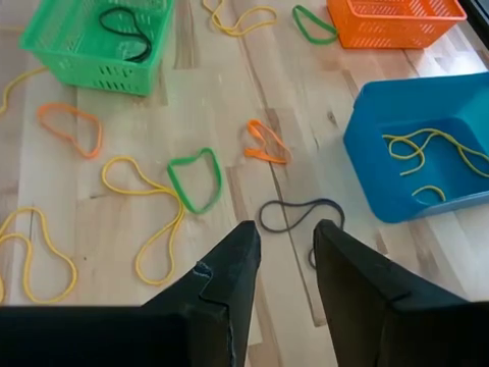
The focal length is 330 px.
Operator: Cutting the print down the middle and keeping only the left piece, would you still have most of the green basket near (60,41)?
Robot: Yes.
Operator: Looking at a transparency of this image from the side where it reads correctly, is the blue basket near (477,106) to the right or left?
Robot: Right.
